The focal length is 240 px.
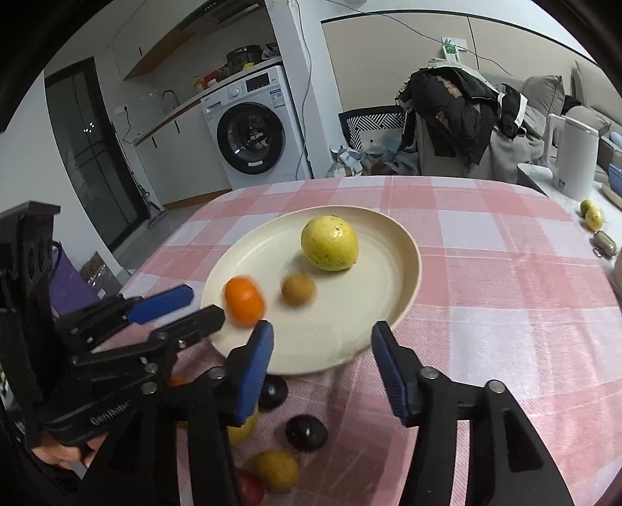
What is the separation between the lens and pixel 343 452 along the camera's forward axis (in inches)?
4.18

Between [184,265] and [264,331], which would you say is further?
[184,265]

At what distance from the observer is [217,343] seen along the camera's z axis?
0.16m

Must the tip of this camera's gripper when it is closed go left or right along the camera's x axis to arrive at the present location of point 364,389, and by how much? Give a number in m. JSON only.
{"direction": "right", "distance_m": 0.026}

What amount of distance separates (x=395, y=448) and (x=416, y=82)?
109.6 centimetres

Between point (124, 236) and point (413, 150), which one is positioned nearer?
point (413, 150)

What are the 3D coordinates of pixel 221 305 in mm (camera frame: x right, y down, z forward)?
(-91, 34, 203)

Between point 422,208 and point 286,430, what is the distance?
27.0 cm

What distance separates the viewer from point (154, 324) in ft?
0.74

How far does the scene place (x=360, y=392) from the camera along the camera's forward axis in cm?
13.3

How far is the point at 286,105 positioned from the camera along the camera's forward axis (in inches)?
42.96

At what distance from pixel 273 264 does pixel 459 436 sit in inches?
8.81

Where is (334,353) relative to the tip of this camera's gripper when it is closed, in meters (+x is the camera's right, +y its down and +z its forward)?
(0.008, 0.021, 0.026)

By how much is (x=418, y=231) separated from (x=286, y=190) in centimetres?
27.7

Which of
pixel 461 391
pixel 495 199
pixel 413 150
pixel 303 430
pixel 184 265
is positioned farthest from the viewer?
pixel 413 150

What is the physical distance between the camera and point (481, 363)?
12.2 centimetres

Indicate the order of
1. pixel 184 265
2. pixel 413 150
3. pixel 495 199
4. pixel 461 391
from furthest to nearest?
pixel 413 150
pixel 184 265
pixel 495 199
pixel 461 391

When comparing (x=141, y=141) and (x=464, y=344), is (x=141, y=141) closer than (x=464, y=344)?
No

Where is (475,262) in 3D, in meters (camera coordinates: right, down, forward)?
(0.141, -0.006, 0.186)

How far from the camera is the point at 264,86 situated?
3.360ft

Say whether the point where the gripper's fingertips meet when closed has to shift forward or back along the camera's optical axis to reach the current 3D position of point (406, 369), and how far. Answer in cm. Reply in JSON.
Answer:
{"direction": "back", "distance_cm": 5.0}

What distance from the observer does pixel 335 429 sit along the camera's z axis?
0.389ft

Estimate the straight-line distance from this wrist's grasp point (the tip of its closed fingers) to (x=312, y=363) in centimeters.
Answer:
3.1

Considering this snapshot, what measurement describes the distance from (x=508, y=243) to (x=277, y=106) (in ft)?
4.41

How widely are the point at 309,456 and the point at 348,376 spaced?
0.06 meters

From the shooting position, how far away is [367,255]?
0.727 ft

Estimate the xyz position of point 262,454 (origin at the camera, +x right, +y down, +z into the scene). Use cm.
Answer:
(-3.2, 10.1, 9.8)
